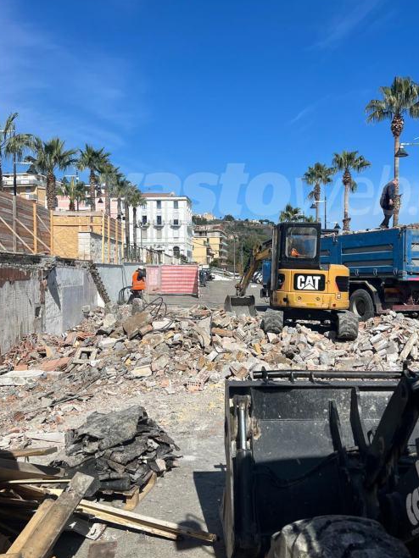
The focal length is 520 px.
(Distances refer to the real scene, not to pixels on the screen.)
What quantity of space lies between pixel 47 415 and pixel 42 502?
15.1 feet

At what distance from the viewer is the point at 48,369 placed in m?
11.2

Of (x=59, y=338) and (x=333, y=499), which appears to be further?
(x=59, y=338)

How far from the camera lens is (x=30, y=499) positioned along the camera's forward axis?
4214mm

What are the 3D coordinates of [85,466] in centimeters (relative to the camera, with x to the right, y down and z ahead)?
(-124, 187, 524)

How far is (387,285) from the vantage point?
53.0ft

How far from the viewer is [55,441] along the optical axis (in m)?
6.88

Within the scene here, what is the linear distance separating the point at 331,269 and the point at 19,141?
959 inches

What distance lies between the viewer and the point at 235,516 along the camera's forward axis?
3.50 meters

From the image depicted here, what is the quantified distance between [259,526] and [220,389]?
19.4 feet

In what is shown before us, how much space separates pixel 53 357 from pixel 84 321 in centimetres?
725

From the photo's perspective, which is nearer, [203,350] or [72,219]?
[203,350]

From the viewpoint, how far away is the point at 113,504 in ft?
16.5

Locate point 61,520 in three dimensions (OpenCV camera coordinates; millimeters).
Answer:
(-1006, 1647, 3584)

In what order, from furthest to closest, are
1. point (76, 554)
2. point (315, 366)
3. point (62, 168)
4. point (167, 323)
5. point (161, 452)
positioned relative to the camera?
point (62, 168) → point (167, 323) → point (315, 366) → point (161, 452) → point (76, 554)

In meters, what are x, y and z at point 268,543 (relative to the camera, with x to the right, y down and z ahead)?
(0.40, 1.79, 3.51)

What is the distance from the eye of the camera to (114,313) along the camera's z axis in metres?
18.3

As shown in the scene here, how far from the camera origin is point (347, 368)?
33.1ft

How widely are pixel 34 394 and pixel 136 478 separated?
5.03 metres

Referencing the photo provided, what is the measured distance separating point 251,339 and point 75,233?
1384cm

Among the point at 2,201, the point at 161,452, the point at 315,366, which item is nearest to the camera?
the point at 161,452

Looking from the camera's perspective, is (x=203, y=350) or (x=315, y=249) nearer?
(x=203, y=350)

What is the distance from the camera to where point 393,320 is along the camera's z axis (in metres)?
14.4
